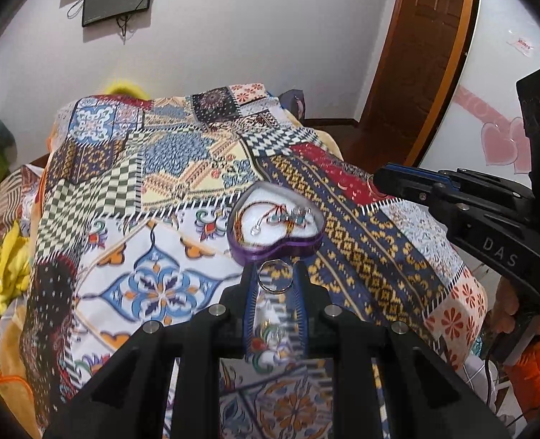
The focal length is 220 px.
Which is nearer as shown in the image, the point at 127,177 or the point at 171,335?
the point at 171,335

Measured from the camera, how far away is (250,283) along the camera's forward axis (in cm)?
10.0

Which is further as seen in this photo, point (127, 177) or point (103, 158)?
point (103, 158)

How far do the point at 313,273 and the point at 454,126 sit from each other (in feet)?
3.720

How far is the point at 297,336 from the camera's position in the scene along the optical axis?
173 mm

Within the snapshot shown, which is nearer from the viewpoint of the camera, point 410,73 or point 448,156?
point 448,156

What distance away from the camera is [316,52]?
129.7 cm

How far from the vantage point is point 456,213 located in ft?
0.239

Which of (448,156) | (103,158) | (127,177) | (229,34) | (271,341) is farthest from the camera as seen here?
(229,34)

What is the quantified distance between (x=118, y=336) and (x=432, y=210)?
230 mm

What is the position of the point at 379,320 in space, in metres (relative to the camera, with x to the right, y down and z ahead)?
(0.106, 0.100, 0.180)

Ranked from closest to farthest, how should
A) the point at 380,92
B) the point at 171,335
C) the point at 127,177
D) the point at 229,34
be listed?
1. the point at 171,335
2. the point at 127,177
3. the point at 229,34
4. the point at 380,92

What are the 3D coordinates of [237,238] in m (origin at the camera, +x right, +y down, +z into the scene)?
(-0.032, 0.019, 0.216)

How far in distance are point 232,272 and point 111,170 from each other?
0.821ft

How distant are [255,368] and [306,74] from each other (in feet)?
5.954

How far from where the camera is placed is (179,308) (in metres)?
0.171

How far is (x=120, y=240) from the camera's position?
0.645 ft

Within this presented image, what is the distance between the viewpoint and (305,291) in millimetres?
94

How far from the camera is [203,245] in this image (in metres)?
0.233

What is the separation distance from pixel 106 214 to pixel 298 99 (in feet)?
4.640

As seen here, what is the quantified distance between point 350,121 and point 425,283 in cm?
222.4

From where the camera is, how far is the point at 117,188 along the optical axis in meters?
0.247

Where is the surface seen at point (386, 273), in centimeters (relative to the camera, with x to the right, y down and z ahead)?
(12.7, 6.0, 21.2)
